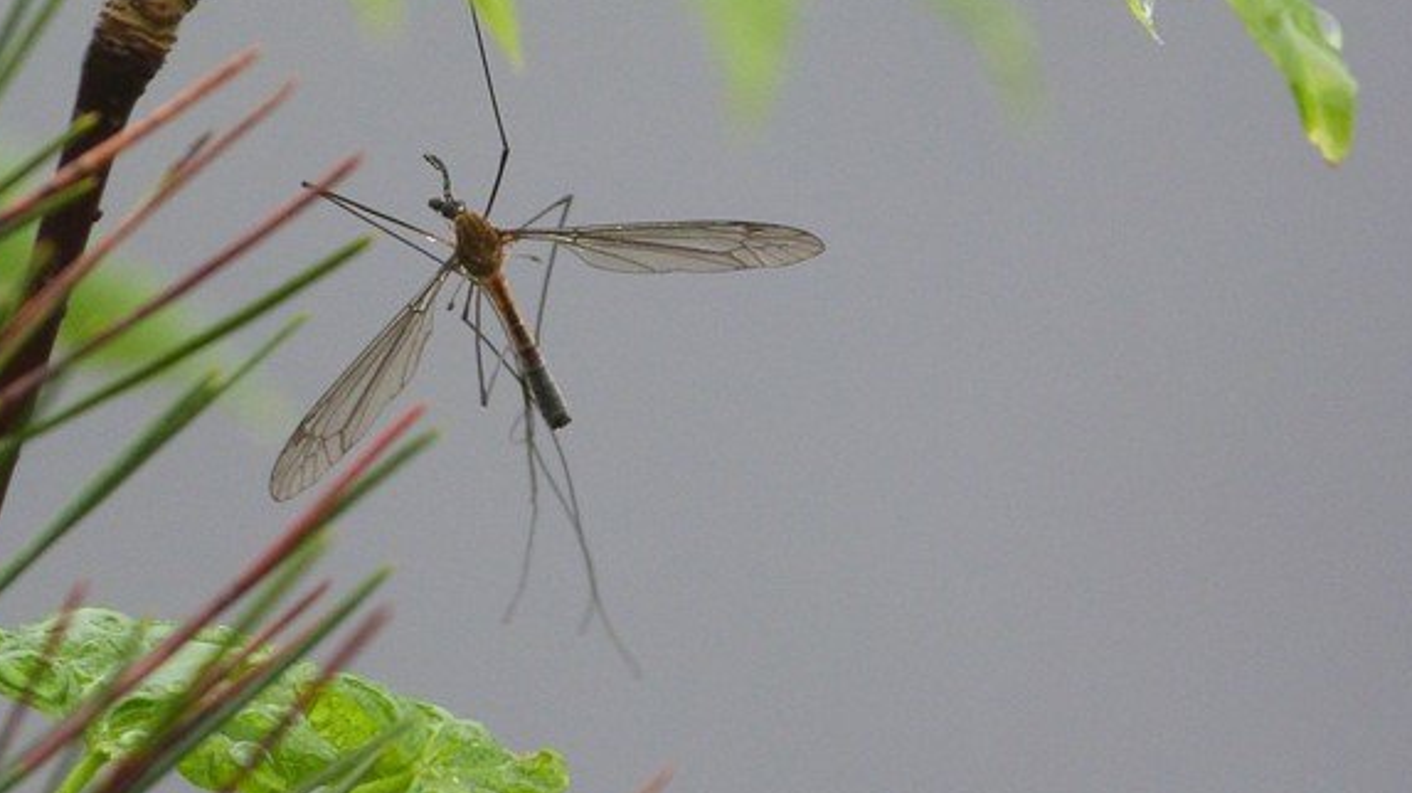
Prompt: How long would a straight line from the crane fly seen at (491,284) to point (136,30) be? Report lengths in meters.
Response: 0.049 meters.

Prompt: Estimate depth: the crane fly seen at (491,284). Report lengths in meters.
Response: 0.191 meters.

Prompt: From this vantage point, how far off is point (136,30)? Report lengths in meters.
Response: 0.146 meters.

